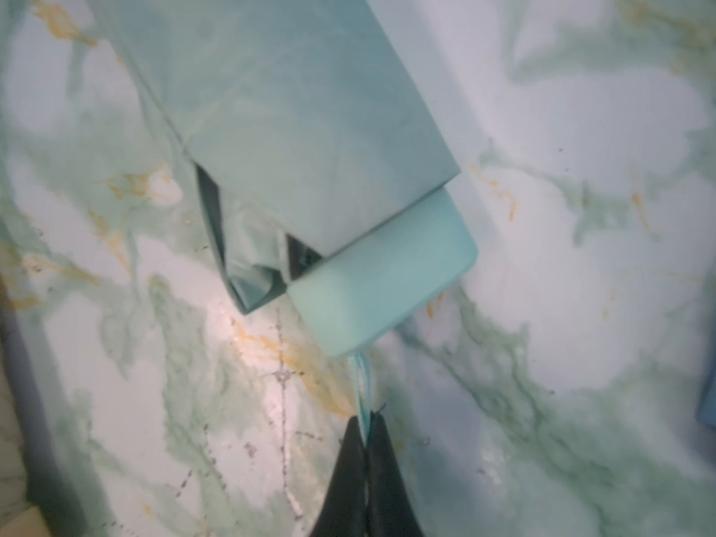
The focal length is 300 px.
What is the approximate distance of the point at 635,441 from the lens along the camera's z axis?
100mm

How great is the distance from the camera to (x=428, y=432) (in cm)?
10.6

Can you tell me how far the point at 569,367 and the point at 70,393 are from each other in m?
0.187

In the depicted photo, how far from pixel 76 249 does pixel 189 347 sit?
0.061 metres

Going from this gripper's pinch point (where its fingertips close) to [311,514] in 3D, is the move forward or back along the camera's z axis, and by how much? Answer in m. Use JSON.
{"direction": "back", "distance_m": 0.031}

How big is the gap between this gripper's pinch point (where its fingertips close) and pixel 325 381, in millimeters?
20

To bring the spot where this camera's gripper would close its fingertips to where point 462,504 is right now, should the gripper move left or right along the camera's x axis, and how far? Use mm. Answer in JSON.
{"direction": "right", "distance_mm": 36}

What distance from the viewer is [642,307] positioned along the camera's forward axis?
101mm

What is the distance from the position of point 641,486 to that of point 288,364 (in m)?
0.123

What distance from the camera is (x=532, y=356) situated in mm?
104

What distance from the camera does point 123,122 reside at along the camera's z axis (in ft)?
0.392

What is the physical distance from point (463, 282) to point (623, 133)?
7.2 centimetres

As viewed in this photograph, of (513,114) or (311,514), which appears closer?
(311,514)

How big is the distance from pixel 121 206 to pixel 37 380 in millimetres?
74

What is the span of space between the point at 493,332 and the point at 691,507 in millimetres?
79

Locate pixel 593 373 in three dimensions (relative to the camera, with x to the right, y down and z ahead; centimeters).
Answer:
(7.9, 3.3, 10.2)

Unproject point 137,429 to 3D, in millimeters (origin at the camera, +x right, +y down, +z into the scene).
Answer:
(-85, 58, 116)

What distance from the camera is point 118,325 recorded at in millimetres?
118

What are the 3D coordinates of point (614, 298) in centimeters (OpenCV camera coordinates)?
(8.6, 0.9, 10.2)

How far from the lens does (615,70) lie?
0.103 m

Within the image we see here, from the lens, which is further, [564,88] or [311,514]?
[564,88]

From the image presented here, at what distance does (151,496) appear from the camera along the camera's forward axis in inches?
4.51

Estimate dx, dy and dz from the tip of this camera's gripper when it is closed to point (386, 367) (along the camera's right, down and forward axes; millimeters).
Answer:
(11, -16, 11)

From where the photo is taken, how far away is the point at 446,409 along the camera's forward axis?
0.346 ft
